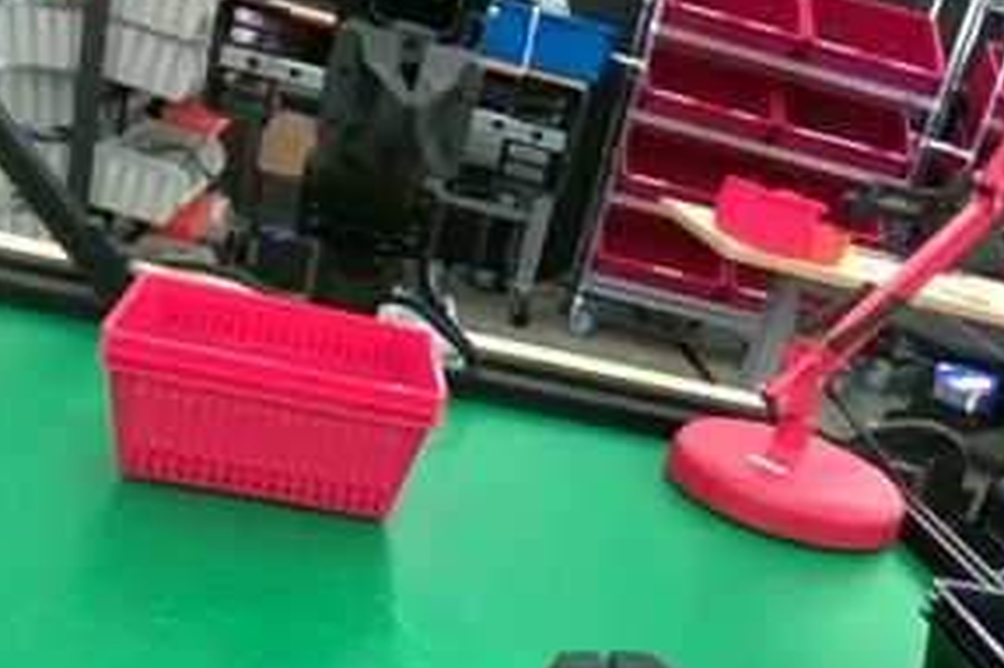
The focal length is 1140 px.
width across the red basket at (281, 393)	14.0 centimetres
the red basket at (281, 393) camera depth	48.6 centimetres
